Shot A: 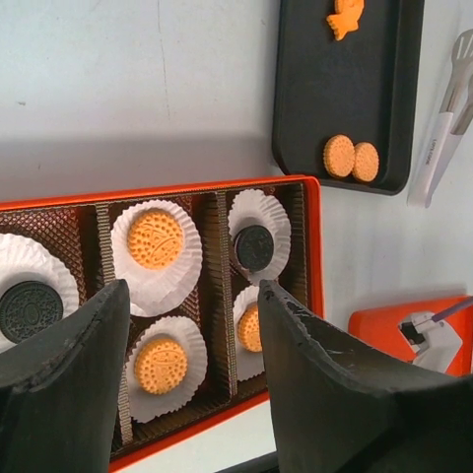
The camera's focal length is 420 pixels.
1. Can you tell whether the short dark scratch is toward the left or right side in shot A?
left
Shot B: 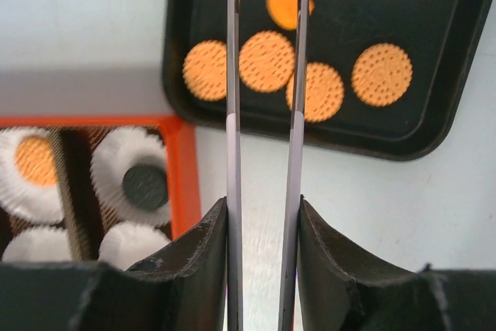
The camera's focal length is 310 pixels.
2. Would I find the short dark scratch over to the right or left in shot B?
right
